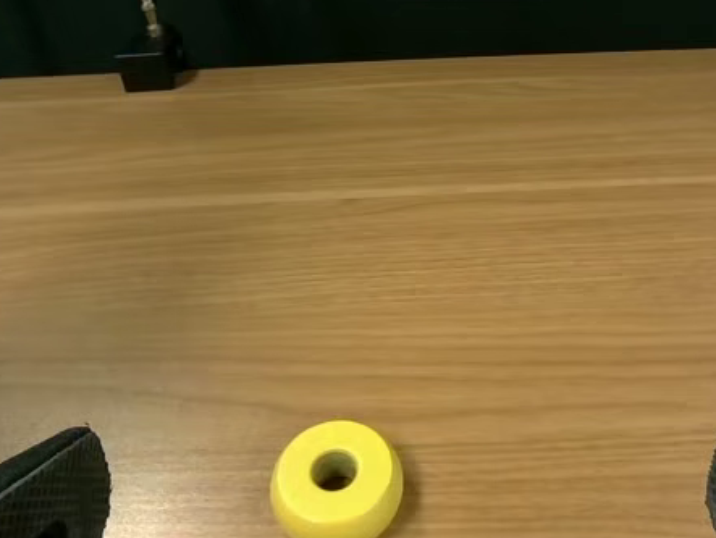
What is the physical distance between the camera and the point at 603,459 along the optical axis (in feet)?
0.82

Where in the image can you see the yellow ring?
(336, 514)

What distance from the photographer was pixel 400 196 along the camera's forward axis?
41.1cm

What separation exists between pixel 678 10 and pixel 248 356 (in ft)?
1.96

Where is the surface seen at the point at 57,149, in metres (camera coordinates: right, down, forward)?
(-0.234, -0.094, 0.501)

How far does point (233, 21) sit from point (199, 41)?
0.05 metres

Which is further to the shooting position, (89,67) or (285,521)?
(89,67)

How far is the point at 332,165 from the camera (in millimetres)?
448

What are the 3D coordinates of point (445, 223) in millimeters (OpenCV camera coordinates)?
(54, -28, 384)

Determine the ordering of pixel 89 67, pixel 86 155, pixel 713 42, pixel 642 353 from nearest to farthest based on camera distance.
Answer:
pixel 642 353
pixel 86 155
pixel 713 42
pixel 89 67

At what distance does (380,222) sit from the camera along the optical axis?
39.2 cm

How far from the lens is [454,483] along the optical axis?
25.0 cm

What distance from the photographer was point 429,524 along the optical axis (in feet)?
0.78

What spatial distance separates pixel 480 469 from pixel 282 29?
586 mm

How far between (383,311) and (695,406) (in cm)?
15.3

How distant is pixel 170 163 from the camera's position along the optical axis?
0.47 meters

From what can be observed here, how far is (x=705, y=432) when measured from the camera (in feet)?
0.84

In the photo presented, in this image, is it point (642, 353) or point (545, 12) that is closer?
point (642, 353)
